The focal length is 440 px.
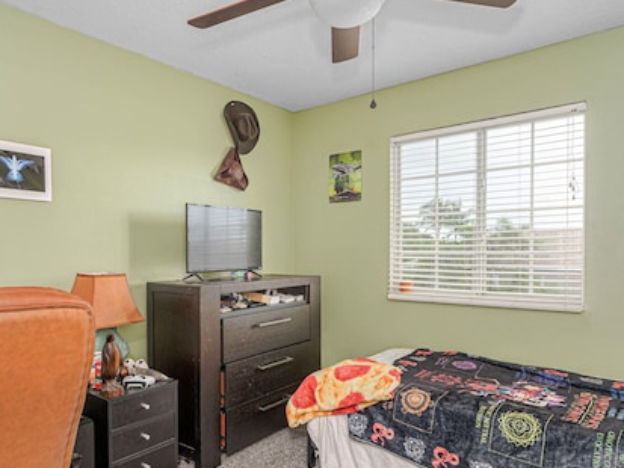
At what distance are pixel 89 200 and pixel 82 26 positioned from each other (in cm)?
102

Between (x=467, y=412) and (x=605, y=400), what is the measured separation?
73cm

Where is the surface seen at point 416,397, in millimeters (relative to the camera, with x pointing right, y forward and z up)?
(533, 2331, -864)

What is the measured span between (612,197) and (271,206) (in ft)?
8.10

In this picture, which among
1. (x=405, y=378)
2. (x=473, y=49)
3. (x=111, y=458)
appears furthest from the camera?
(x=473, y=49)

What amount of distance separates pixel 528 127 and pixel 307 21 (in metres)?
1.69

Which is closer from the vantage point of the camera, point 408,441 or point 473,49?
point 408,441

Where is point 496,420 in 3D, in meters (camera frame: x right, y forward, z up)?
(0.84, 2.11, -0.87)

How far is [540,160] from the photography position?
10.6 ft

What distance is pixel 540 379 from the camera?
2.67 metres

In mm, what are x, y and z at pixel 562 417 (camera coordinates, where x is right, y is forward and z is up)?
(1123, 2099, -841)

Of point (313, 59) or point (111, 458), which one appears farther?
point (313, 59)

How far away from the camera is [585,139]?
3079 millimetres

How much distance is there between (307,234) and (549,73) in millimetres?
2169

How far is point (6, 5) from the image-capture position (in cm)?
229

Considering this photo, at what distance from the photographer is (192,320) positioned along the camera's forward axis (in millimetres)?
2571

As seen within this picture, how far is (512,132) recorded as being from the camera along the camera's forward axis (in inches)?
132

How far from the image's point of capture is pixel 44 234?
237 centimetres

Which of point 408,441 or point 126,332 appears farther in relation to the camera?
point 126,332

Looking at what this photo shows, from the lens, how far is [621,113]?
2975 millimetres

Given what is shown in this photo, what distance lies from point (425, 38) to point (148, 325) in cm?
260

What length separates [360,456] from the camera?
2.45 meters

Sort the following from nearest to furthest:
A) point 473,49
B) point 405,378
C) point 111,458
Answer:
point 111,458 < point 405,378 < point 473,49
